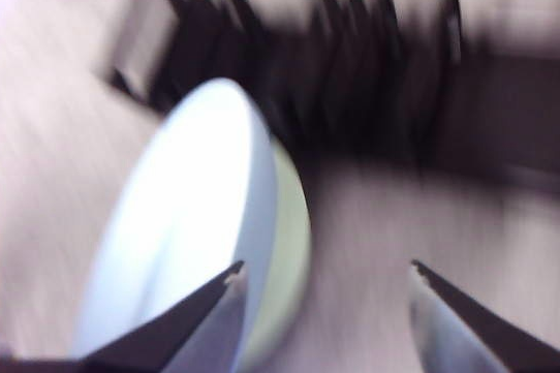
the blue plate near [187, 247] side relative to gripper (left/right): Left.
the blue plate near [187, 247] depth: 28.1 cm.
